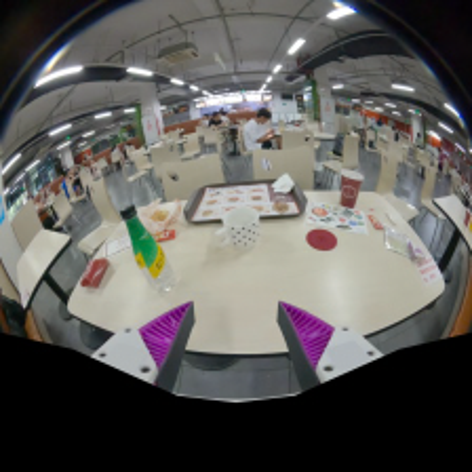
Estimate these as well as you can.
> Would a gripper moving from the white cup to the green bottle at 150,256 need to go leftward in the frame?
Yes.
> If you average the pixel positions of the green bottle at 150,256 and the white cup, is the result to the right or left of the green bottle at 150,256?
Right.
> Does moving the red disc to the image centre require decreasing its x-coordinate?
Yes.
